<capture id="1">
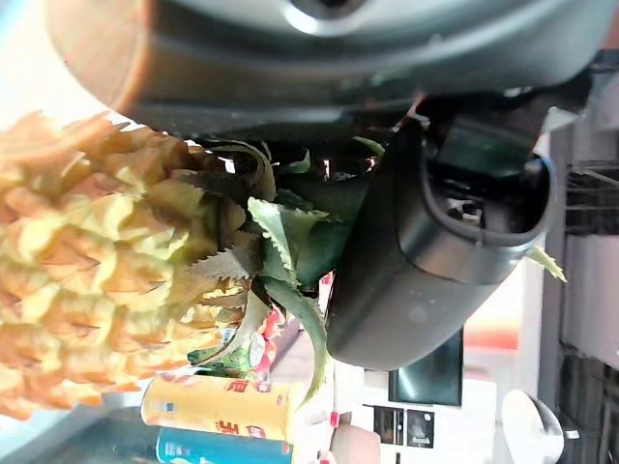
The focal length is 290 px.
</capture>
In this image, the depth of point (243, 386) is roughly 14.0 inches.
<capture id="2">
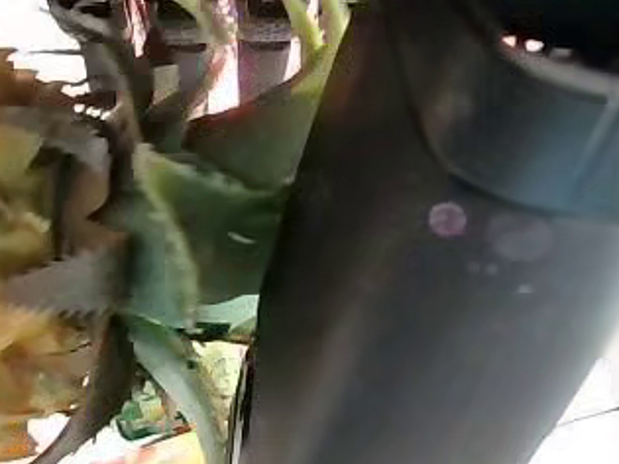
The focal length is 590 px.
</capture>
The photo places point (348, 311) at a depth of 2.6 inches.
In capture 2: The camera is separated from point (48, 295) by 3.3 inches.
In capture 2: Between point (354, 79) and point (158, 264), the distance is 1.8 inches.
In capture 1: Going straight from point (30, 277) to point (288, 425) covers 12.7 inches.
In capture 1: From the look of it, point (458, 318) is 2.8 inches from the camera.
